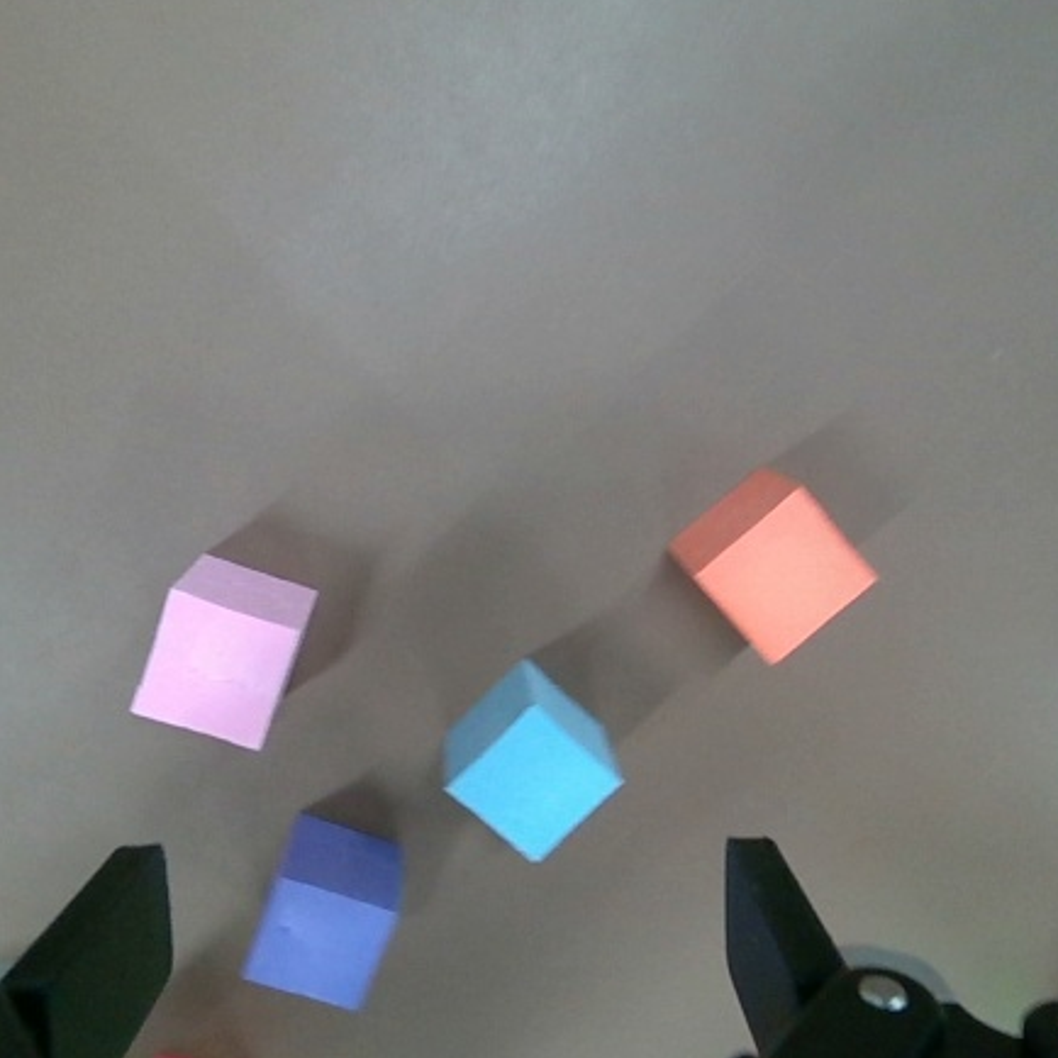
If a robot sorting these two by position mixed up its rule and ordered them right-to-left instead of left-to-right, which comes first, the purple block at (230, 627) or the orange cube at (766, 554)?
the orange cube

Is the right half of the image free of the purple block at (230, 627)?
yes

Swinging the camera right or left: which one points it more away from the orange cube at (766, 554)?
left

